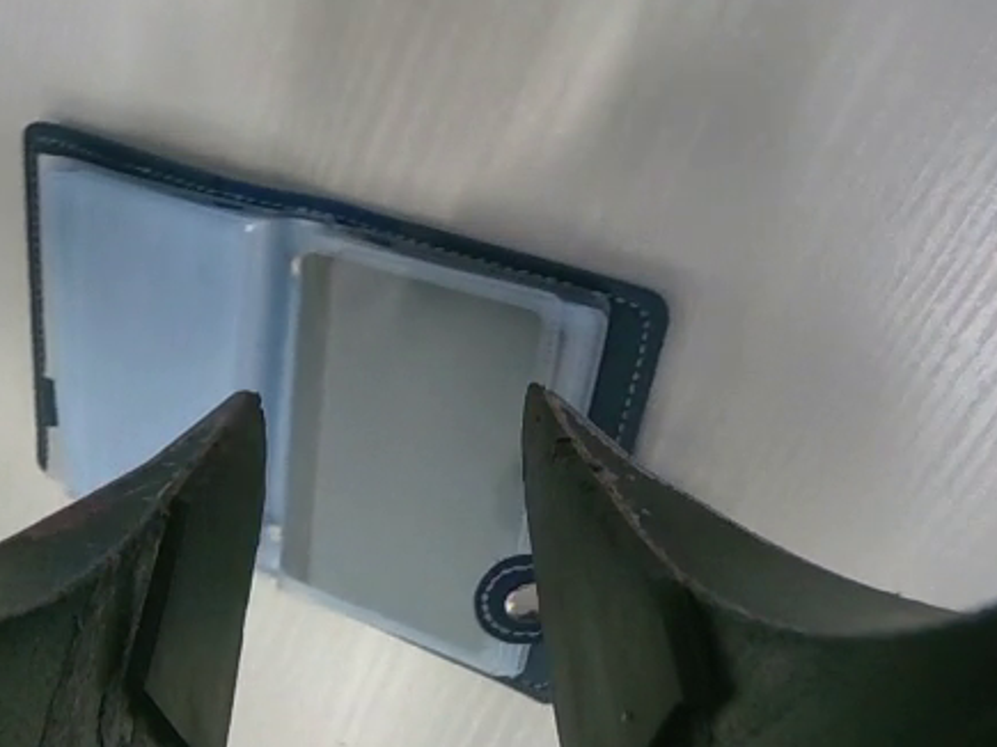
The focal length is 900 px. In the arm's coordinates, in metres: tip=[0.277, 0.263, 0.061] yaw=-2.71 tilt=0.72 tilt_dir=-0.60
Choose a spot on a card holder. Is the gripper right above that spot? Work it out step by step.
Card holder: at (388, 337)
Where the gripper would land: (473, 341)
Gap right in the picture ~ -0.020 m
Gap up in the picture ~ -0.002 m
Picture right, in the arm's axes = (cos(yaw), sin(yaw)) = (cos(-2.71), sin(-2.71)) = (-0.908, -0.418)
Picture up, in the arm's axes = (-sin(yaw), cos(yaw)) = (0.418, -0.908)
Move = gap right * picture right + gap up * picture up = -0.020 * (-0.908, -0.418) + (-0.002) * (0.418, -0.908) = (0.017, 0.010) m
New position = tip + move = (0.277, 0.263) + (0.017, 0.010) = (0.294, 0.273) m
Length of the move = sqrt(0.017**2 + 0.010**2) = 0.01972 m
Lined up (within 0.02 m)? 0.01972 < 0.02, so yes
